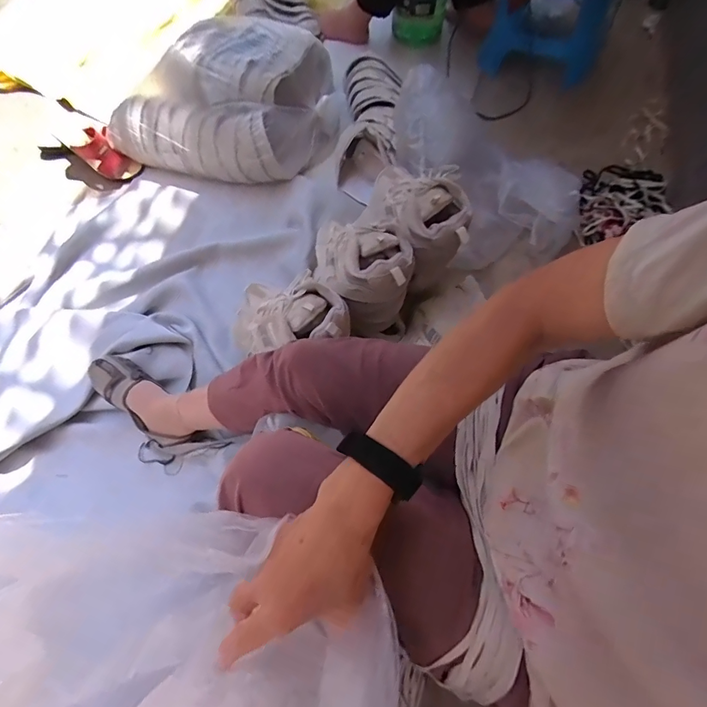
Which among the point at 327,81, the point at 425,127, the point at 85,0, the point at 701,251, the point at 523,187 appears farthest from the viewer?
the point at 85,0

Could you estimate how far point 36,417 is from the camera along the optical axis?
0.822 m

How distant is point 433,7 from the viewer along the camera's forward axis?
131.3cm

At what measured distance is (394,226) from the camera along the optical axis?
0.710 m

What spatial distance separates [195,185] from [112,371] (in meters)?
0.578

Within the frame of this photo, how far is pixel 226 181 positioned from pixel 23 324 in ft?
1.857

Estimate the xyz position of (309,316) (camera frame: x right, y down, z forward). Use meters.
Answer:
(-0.068, -0.058, 0.664)

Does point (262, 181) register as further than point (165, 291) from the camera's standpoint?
Yes

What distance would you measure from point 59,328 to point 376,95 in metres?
0.931

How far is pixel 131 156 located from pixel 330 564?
1.202m

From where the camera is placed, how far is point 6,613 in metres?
0.260

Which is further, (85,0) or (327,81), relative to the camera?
(85,0)

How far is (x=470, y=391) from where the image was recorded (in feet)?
1.052

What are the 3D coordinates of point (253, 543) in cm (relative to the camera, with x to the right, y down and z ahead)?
(-8.1, 15.4, 35.0)

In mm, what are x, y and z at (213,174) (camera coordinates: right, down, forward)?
(-357, -457, 1100)

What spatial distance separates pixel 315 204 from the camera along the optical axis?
1.096 meters

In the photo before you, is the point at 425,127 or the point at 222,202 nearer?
the point at 425,127

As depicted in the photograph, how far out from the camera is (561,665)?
0.951 ft

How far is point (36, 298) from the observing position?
3.119 ft

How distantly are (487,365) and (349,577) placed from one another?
0.181 metres

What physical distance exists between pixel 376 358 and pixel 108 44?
158.8cm

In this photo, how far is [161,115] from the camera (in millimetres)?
1053

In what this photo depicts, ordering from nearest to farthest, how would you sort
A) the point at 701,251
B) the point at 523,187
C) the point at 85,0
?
the point at 701,251 → the point at 523,187 → the point at 85,0
